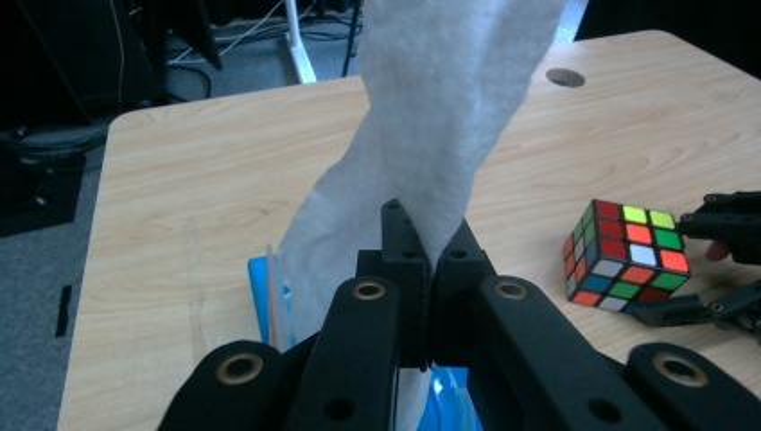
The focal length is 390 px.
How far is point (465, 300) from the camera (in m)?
0.080
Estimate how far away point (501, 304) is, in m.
0.068
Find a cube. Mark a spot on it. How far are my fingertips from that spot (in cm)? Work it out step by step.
Where the fingertips would meet: pixel (415, 238), depth ≈ 11.2 cm
Cube: pixel (629, 257), depth ≈ 24.7 cm
Ahead = object depth − fingertip depth = 24.7 − 11.2 = 13.5 cm
Right of the fingertips ≈ 14.9 cm
Down from the fingertips ≈ 2.1 cm
Straight-line distance = √(ahead² + right² + down²) = √(13.5² + 14.9² + 2.1²) = 20.2 cm
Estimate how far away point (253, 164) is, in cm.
38.7
